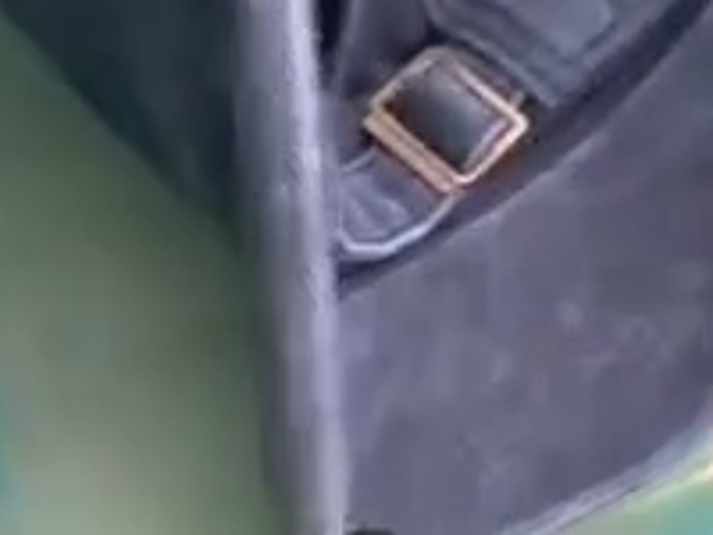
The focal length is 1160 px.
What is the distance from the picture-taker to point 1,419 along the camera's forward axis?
0.193 metres

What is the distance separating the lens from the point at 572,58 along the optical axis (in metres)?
0.204

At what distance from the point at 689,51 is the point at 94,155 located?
10.8 centimetres

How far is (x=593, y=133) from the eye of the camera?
0.215 m

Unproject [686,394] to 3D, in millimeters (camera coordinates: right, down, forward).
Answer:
(70, 26, 236)

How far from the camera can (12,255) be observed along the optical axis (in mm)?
190

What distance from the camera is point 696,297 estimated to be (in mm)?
231

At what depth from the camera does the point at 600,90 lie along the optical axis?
20.8cm

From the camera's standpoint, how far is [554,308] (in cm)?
22.0

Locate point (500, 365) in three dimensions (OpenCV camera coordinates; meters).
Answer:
(0.027, 0.018, 0.213)

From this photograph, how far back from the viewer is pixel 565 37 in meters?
0.204

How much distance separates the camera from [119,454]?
203 millimetres

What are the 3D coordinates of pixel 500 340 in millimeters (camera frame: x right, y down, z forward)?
(27, 14, 213)
